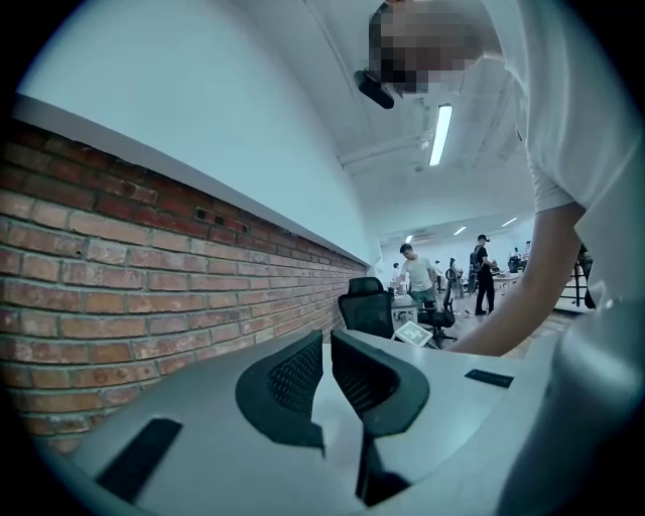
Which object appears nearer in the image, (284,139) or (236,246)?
(236,246)

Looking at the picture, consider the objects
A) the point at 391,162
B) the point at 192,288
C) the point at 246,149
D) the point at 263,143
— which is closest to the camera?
the point at 192,288

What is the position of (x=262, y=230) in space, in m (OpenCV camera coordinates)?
(-0.292, -0.130, 0.689)

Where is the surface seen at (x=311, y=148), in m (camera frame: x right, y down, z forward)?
(-0.095, -0.864, 1.054)

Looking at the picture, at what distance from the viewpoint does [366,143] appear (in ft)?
6.443

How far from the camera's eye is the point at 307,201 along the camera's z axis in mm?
872

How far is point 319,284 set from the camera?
1.142 meters

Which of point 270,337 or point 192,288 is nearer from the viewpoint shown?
point 192,288

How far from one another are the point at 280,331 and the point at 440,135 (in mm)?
2727

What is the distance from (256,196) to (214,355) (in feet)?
1.851

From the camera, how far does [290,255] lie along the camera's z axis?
871 millimetres

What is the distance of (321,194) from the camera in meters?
1.099

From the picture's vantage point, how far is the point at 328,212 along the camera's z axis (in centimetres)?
116.4

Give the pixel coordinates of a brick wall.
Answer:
(151, 293)

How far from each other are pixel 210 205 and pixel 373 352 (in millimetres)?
621

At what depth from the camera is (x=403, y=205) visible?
307.4cm

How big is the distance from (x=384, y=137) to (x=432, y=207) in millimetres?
1859

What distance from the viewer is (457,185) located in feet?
8.383
